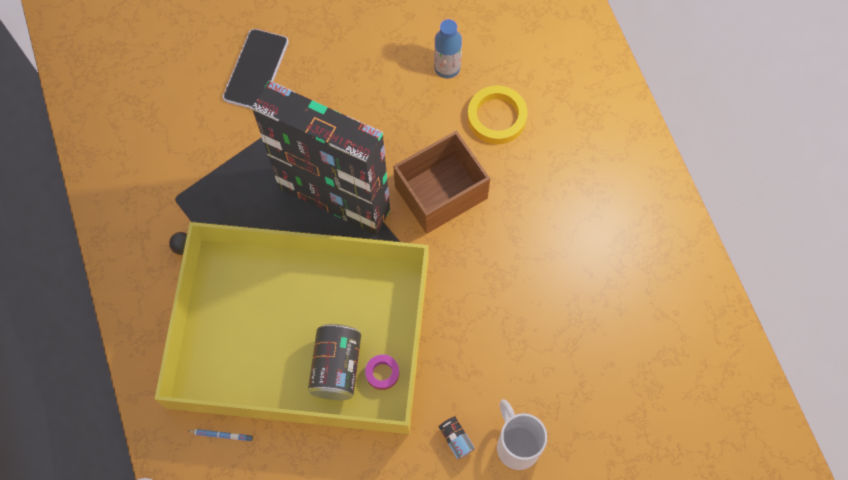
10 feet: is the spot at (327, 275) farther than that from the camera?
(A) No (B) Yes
A
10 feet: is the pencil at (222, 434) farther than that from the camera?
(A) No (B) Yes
A
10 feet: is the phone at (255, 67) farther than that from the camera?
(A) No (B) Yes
A
